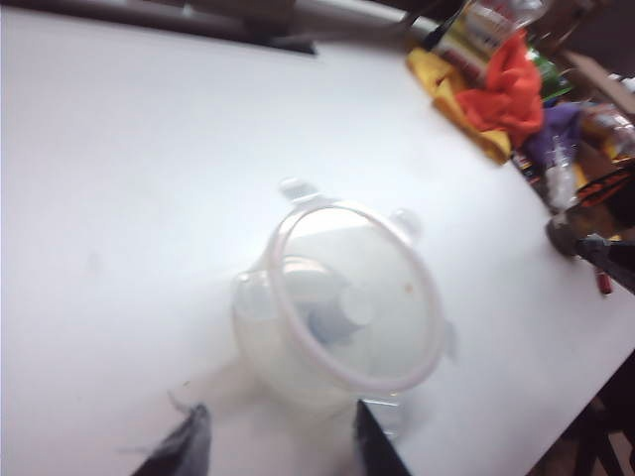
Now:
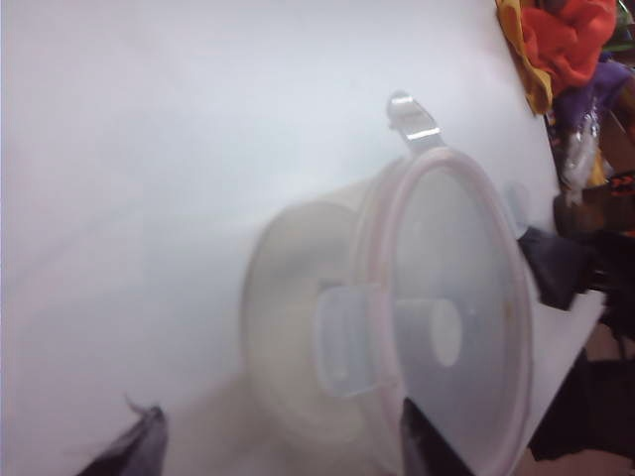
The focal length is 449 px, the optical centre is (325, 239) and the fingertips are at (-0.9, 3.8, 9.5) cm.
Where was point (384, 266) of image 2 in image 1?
[275, 262]
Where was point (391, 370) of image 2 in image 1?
[284, 307]
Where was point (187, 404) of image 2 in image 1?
[199, 378]
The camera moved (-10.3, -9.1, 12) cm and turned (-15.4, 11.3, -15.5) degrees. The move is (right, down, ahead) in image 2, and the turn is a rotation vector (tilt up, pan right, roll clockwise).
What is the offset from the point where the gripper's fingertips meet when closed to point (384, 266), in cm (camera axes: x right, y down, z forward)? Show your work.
Match in image 1: (275, 262)
Lens distortion: small
Corrected for the turn = (275, 262) rotated by (15.4, -11.3, 15.5) degrees = (192, 111)
Parallax in x = 192 - 384 = -192 px
Pixels from centre = 192 - 325 = -133 px
Depth = (focal length · move right - pixels from centre · move ahead) / parallax = (449 · (-10.3) - (-133) · 12) / (-192) = (-4624.7 - (-1596)) / (-192) = -3028.7 / (-192) = 15.8 cm
Right of the camera = (x - centre x) · depth / focal length = (384 - 325) · 15.8 / 449 = 2.1 cm
Down from the camera = (y - centre y) · depth / focal length = (266 - 239) · 15.8 / 449 = 1.0 cm
Offset = (right, down, depth) - fingertips = (2.1, 1.0, 15.8) - (-0.9, 3.8, 9.5) = (3.0, -2.8, 6.3) cm
Between the fingers? no
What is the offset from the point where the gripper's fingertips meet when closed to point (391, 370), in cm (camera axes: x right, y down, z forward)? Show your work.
Match in image 1: (284, 307)
Lens distortion: small
Corrected for the turn = (284, 307) rotated by (15.4, -11.3, 15.5) degrees = (192, 161)
Parallax in y = 161 - 370 = -209 px
Pixels from centre = 161 - 239 = -78 px
Depth = (focal length · move down - pixels from centre · move ahead) / parallax = (449 · (-9.1) - (-78) · 12) / (-209) = (-4085.9 - (-936)) / (-209) = -3149.9 / (-209) = 15.1 cm
Right of the camera = (x - centre x) · depth / focal length = (391 - 325) · 15.1 / 449 = 2.2 cm
Down from the camera = (y - centre y) · depth / focal length = (370 - 239) · 15.1 / 449 = 4.4 cm
Offset = (right, down, depth) - fingertips = (2.2, 4.4, 15.1) - (-0.9, 3.8, 9.5) = (3.1, 0.6, 5.6) cm
Between the fingers? no
